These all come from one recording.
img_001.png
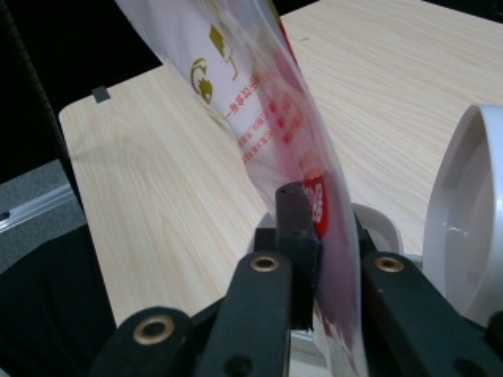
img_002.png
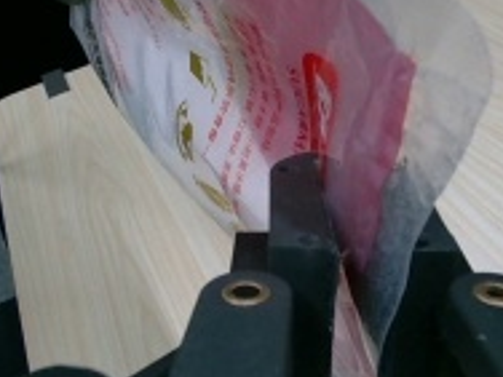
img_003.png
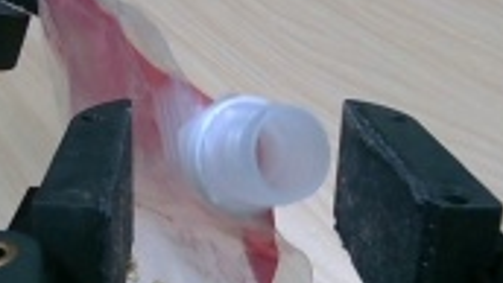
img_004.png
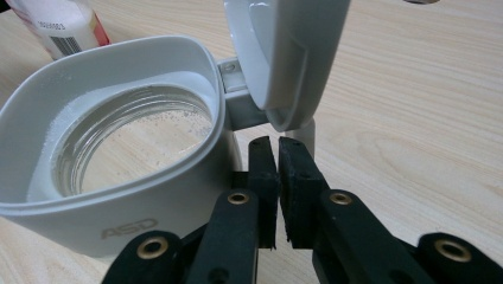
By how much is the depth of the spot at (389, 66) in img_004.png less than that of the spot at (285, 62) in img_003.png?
0.203m.
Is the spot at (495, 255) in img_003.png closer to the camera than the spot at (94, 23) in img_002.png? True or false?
True.
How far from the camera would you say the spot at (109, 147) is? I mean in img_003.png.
Approximately 0.085m.
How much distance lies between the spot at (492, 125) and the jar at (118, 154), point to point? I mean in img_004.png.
Approximately 0.288m.
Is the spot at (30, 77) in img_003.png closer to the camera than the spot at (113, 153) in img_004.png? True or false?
False.
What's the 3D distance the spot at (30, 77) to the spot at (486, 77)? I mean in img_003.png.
Approximately 0.309m.
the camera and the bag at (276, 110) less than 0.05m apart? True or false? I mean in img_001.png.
False.
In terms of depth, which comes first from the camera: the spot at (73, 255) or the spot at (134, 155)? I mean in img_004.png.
The spot at (73, 255).
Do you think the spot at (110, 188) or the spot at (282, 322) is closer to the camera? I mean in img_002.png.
The spot at (282, 322).
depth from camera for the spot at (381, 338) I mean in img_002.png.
Approximately 0.081m.
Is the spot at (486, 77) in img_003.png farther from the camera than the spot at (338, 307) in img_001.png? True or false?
True.
